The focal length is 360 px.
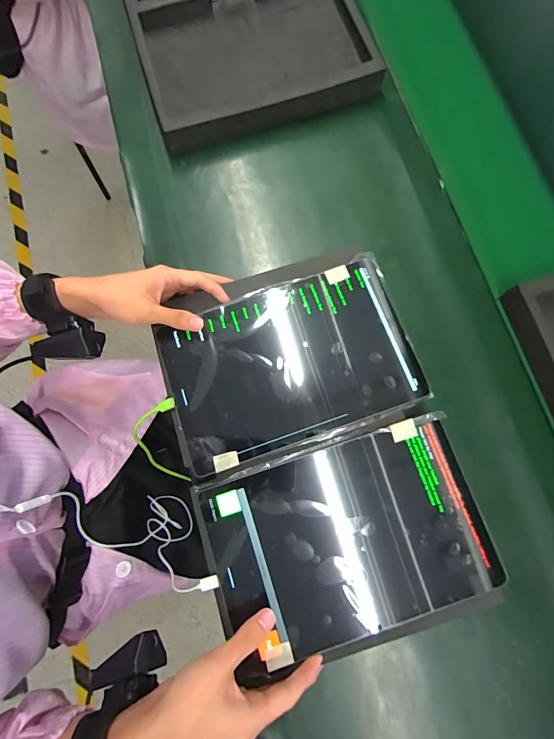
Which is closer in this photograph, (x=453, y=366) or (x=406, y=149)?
(x=453, y=366)

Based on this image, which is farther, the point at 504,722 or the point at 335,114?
the point at 335,114

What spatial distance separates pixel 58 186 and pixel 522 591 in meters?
1.708

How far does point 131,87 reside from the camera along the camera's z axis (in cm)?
51.3

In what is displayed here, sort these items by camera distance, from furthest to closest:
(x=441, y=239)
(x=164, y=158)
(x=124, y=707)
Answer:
(x=164, y=158) > (x=441, y=239) > (x=124, y=707)

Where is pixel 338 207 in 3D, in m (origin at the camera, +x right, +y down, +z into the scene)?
(0.080, -0.210, 0.460)

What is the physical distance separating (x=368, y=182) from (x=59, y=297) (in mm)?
391

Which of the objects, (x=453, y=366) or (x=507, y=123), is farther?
(x=507, y=123)

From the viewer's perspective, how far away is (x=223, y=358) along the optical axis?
382 mm

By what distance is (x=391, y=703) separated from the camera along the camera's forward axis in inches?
13.17

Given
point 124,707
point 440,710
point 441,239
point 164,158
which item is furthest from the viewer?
point 164,158

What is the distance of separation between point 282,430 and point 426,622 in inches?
8.55

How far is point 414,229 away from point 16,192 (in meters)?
1.487

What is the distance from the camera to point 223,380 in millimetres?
377

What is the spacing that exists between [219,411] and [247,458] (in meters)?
0.055

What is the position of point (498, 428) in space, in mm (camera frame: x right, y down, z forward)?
(240, 64, 385)

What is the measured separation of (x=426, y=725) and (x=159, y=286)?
0.489m

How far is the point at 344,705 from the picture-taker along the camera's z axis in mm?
342

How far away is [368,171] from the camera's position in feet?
1.526

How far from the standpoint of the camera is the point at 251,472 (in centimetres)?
35.4

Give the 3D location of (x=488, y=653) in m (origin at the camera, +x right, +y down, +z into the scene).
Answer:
(0.206, 0.276, 0.346)

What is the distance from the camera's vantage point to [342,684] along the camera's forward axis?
0.344 meters

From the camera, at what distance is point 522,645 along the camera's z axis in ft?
1.138
